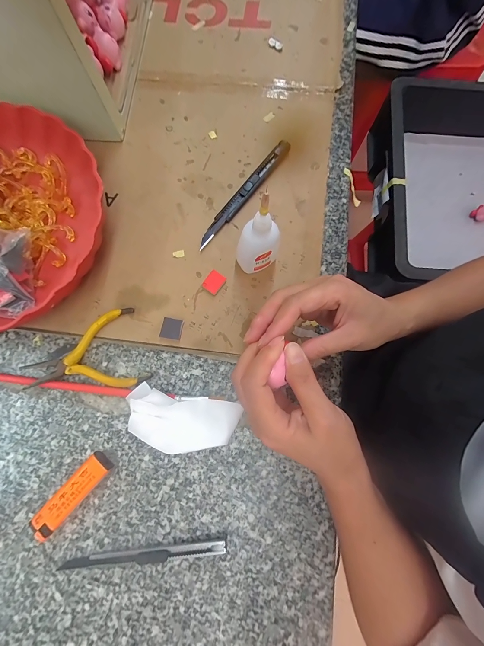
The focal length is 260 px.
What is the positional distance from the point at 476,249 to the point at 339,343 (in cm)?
60.0

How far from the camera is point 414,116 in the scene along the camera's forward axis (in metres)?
0.555

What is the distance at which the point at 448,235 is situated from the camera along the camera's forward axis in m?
0.579

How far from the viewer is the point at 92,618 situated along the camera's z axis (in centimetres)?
23.2

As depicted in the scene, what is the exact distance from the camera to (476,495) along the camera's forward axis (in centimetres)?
16.0

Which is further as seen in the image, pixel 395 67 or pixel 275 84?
pixel 395 67

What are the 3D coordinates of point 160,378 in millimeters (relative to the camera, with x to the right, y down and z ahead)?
(-85, 58, 274)

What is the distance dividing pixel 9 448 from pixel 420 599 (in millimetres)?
378

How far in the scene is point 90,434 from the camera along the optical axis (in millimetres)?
264

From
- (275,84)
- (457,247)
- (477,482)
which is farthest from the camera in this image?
(457,247)

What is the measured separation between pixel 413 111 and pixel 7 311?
0.780m

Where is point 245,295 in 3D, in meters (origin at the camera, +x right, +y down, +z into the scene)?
(0.004, -0.029, 0.283)

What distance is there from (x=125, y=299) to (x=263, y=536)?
26.8 centimetres

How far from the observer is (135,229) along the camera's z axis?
0.296m

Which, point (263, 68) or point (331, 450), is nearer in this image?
point (331, 450)

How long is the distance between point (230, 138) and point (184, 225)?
12.9 centimetres

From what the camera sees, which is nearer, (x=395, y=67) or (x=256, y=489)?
(x=256, y=489)

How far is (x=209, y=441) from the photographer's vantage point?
9.59 inches

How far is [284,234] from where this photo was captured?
11.74 inches

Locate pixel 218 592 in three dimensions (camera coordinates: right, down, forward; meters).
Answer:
(-0.021, 0.238, 0.234)

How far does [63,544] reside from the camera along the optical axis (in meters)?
0.244

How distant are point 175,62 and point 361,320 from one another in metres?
0.413

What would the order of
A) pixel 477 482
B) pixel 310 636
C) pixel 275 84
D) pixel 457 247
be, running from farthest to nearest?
pixel 457 247 → pixel 275 84 → pixel 310 636 → pixel 477 482
